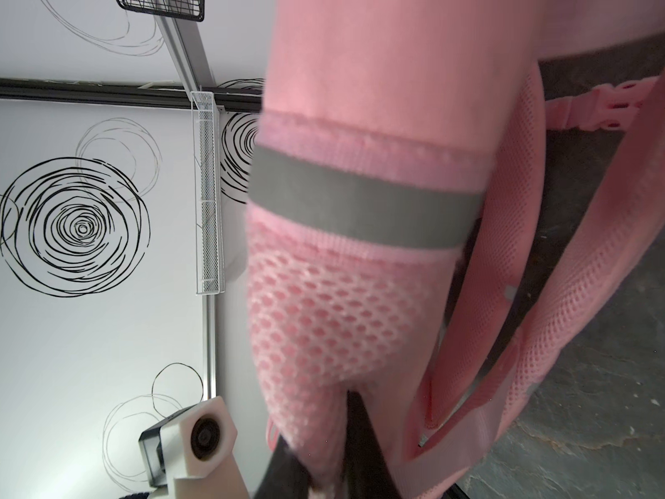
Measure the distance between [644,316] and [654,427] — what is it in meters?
0.07

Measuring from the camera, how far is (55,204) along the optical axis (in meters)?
0.64

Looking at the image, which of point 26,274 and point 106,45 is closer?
point 106,45

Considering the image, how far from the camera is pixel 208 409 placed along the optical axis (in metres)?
0.17

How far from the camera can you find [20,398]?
591mm

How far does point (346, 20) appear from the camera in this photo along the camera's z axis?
0.161ft

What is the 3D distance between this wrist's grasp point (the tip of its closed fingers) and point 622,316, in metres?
0.23

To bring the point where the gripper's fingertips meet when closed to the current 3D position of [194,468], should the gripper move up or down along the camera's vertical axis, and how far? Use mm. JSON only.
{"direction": "down", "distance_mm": 60}

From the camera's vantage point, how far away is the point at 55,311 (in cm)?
62.2

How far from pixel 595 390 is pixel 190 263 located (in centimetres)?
73.7

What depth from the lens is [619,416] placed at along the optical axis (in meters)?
0.20

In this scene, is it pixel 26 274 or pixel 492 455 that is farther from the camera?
pixel 26 274

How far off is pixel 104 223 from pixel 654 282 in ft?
2.96

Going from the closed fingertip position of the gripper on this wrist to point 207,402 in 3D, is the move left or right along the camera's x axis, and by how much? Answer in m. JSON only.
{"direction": "left", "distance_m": 0.074}

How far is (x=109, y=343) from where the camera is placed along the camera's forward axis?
0.64m

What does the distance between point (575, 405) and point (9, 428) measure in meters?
0.99

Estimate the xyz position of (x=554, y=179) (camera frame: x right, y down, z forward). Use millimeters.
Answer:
(153, -45, 198)

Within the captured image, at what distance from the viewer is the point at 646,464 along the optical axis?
19.2cm

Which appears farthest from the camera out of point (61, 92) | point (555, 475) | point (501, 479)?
point (61, 92)

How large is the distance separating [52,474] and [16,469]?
0.235 feet

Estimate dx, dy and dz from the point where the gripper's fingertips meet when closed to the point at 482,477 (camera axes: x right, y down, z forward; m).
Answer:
(0.180, 0.201, 0.240)

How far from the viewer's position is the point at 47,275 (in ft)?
2.05

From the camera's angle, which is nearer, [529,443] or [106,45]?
[529,443]

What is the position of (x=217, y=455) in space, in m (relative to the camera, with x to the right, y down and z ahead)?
(-0.068, 0.113, 0.162)

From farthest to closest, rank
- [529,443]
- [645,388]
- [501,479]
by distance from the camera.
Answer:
[501,479] > [529,443] > [645,388]

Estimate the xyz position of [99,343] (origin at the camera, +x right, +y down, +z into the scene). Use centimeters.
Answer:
(-54.6, 20.6, 63.5)

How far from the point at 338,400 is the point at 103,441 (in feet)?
2.76
